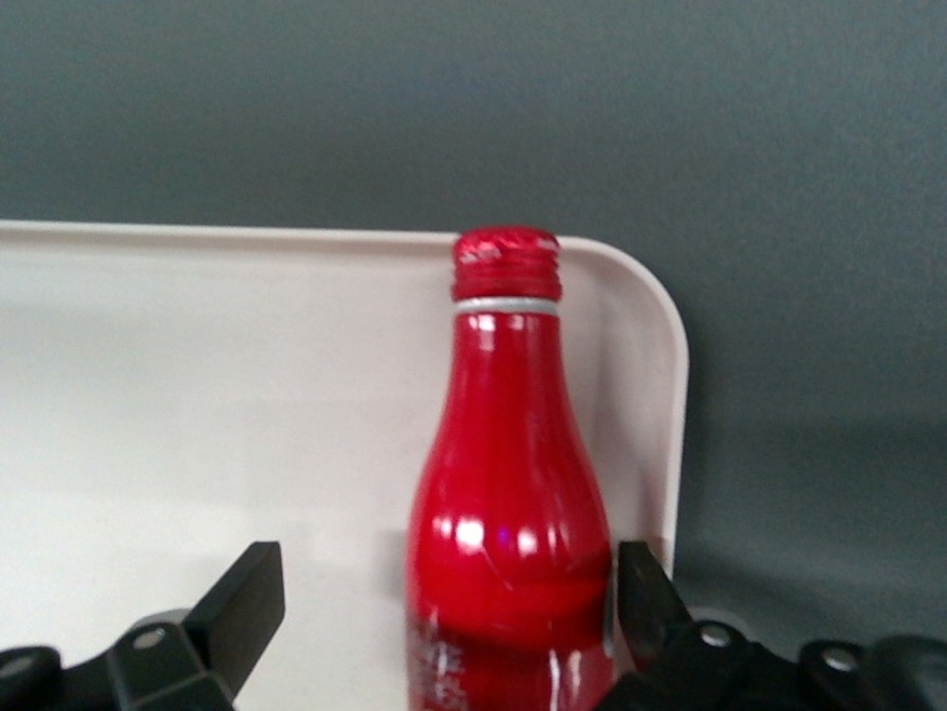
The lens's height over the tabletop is 7.1 inches.
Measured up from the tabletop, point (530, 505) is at 1.9 inches.
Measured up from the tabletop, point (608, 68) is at 0.0 inches.
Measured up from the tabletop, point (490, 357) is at 1.7 inches.
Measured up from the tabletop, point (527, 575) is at 2.0 inches.
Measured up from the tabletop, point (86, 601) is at 0.0 inches.
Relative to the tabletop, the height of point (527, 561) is 2.0 inches.
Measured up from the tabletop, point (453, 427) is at 1.6 inches.
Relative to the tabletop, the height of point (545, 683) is 1.8 inches.
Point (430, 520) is 1.8 inches above the tabletop.
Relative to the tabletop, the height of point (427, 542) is 1.8 inches.
